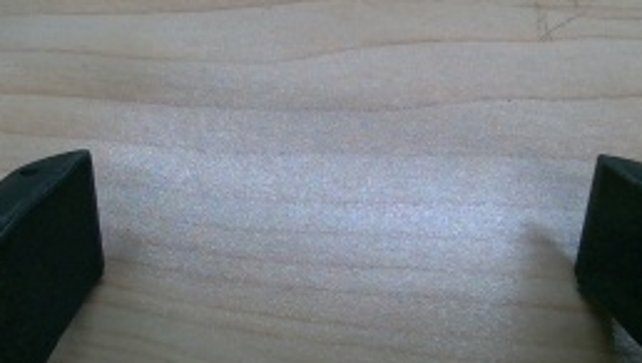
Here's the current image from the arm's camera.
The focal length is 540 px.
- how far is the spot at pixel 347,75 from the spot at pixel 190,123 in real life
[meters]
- 0.048 meters
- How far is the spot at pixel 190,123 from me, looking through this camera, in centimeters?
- 15.3 centimeters
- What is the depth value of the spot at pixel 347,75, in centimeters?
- 16.0 centimeters
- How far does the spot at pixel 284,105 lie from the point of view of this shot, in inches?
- 6.1 inches
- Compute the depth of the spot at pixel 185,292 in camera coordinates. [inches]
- 5.3 inches
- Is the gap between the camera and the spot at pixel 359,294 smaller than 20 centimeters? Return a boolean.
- true
